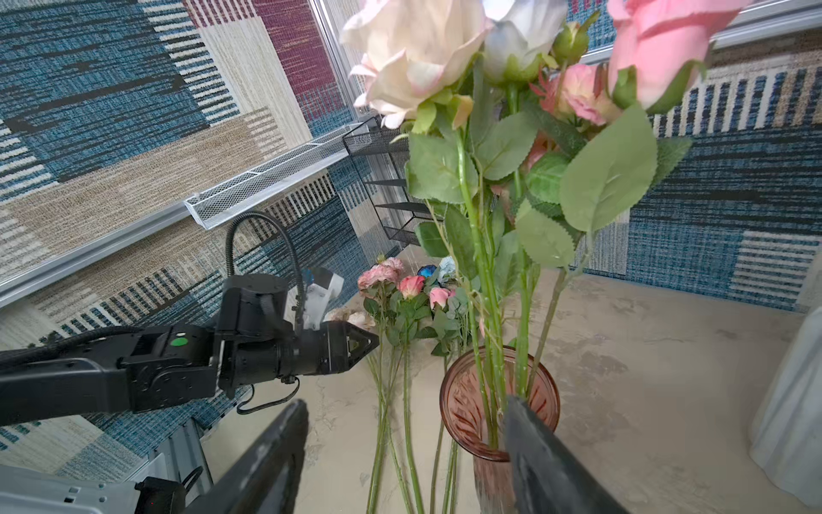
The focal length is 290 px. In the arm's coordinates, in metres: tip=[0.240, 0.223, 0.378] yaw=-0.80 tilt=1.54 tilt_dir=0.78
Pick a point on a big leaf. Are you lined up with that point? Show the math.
Big leaf: at (609, 174)
Where the gripper would land if lowered vertically: below the image
Gap right in the image ≈ 0.126 m
Gap up in the image ≈ 0.108 m
Image right, in the arm's axes = (cos(yaw), sin(yaw)) = (cos(-0.80), sin(-0.80)) = (0.697, -0.717)
Image up, in the arm's axes = (-sin(yaw), cos(yaw)) = (0.717, 0.697)
Move = gap right × image right + gap up × image up = 0.126 × (0.697, -0.717) + 0.108 × (0.717, 0.697) = (0.165, -0.015) m
New position = tip + move = (0.240, 0.223) + (0.165, -0.015) = (0.405, 0.208) m
Distance to move = √(0.165² + (-0.015)²) = 0.166 m
Lined up (within 0.02 m)? 0.166 ≥ 0.02, so no
